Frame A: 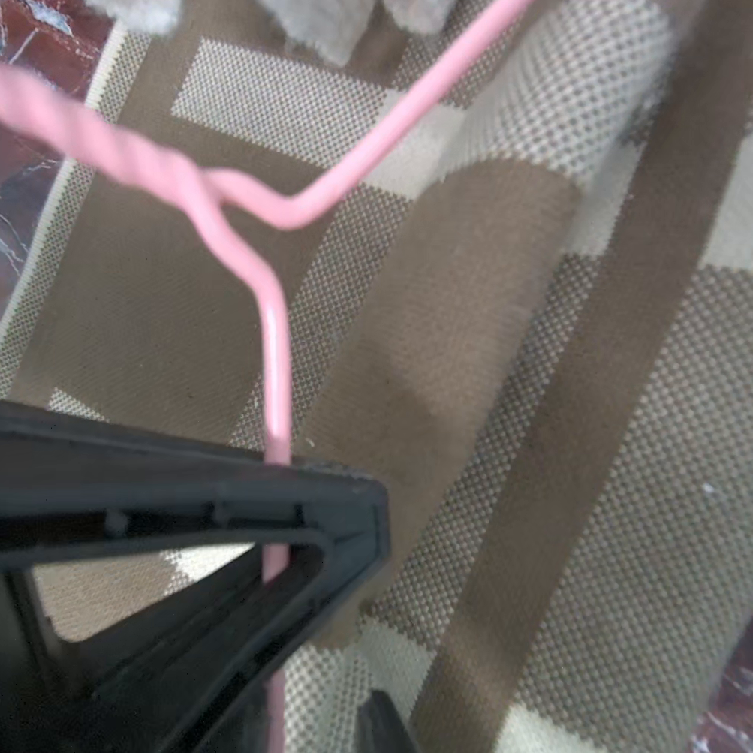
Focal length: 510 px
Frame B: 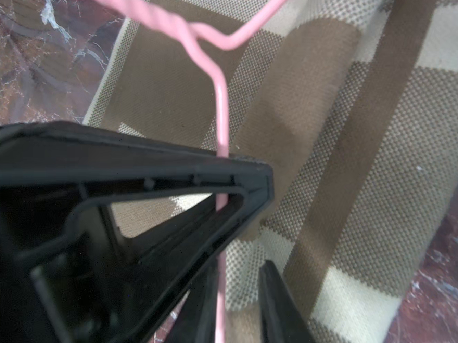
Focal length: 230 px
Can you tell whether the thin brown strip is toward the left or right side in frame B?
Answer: right
